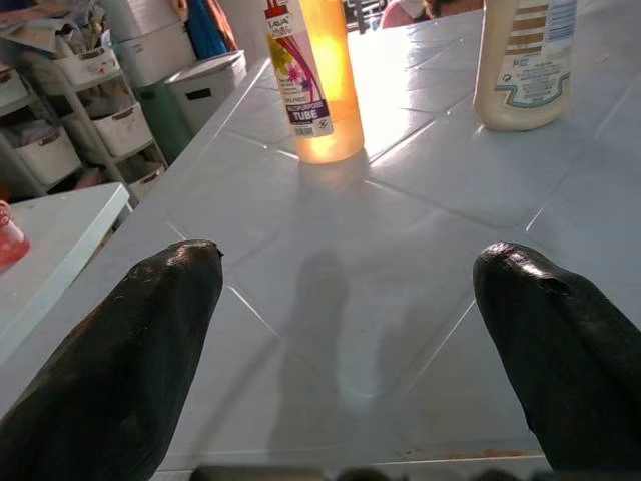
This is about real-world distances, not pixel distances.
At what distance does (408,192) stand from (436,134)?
0.282 ft

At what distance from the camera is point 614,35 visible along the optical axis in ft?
1.357

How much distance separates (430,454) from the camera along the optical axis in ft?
0.413

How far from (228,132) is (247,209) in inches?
7.17

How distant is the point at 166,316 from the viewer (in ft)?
0.230

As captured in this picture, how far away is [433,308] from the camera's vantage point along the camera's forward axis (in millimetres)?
173

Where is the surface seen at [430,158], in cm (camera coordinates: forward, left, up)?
(28.3, -7.4, 5.7)

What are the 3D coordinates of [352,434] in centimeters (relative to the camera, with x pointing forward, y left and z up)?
(13.6, -1.0, -6.5)

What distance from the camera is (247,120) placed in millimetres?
456

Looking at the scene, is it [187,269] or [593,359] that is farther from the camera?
[187,269]

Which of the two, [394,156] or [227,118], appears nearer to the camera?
[394,156]

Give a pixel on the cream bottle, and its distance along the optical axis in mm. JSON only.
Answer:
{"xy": [526, 60], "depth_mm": 250}

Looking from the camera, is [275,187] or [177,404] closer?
[177,404]

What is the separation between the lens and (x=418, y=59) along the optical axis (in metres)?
0.511

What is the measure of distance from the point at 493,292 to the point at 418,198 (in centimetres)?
16.1

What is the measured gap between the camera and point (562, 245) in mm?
185

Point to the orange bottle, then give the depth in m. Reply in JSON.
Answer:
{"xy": [322, 81], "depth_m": 0.273}

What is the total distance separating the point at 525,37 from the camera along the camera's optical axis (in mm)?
242

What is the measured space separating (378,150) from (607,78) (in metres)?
0.194
